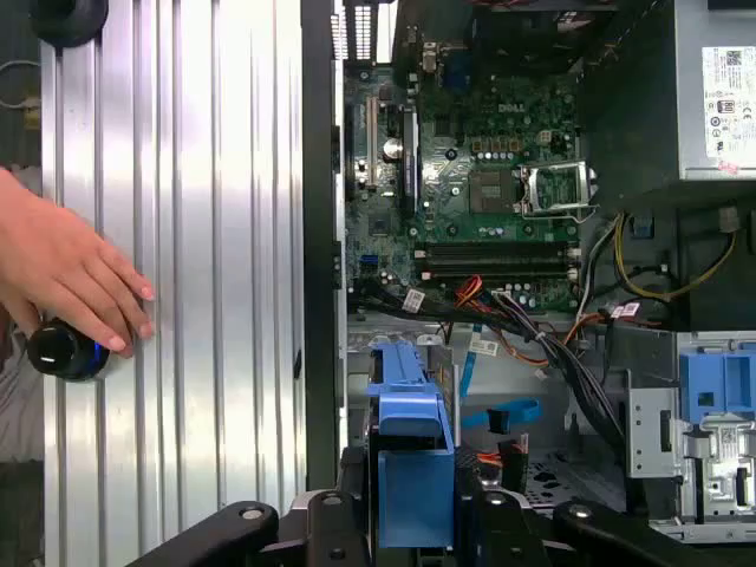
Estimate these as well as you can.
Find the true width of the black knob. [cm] About 4.4 centimetres.
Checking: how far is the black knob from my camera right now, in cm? It's about 41.6 centimetres away.
